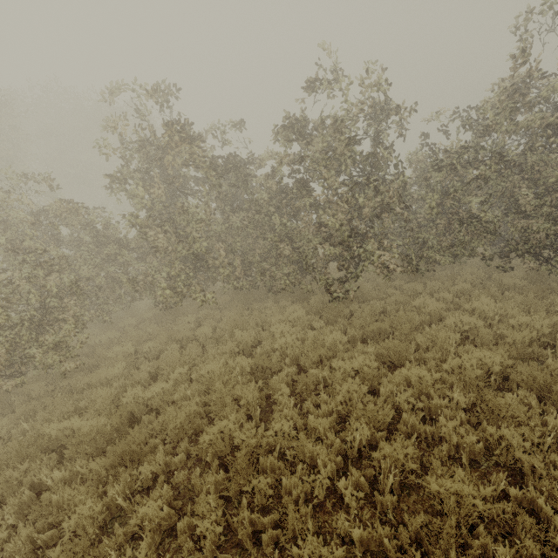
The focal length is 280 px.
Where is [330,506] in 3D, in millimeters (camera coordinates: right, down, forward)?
(679, 3036, 3715)

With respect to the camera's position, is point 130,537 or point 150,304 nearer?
point 130,537

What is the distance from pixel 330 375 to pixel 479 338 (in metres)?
3.57

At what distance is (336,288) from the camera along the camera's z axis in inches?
446

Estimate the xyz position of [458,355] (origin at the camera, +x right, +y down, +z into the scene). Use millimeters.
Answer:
(3984, 1696, 6203)

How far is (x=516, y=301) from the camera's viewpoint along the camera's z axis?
24.5 feet

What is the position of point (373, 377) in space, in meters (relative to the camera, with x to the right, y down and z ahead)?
(1.99, 2.07, 5.88)

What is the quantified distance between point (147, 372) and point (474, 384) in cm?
744

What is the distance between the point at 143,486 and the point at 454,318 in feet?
23.8

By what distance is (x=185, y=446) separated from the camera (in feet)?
16.2

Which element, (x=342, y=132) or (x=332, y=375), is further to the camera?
(x=342, y=132)

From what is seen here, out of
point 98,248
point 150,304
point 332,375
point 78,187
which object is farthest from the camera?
point 78,187

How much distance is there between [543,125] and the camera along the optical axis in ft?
21.4

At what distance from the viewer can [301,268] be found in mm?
10906

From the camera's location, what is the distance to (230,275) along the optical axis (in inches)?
392

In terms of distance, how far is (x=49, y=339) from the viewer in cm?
673

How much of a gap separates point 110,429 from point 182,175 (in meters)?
7.06

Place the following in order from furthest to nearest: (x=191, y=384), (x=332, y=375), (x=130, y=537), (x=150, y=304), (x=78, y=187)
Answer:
(x=78, y=187), (x=150, y=304), (x=191, y=384), (x=332, y=375), (x=130, y=537)

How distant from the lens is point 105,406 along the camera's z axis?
229 inches

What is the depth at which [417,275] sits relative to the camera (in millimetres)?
9961

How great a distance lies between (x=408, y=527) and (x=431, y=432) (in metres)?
1.58

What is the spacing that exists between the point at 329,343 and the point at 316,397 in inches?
60.2

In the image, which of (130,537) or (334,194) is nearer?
(130,537)
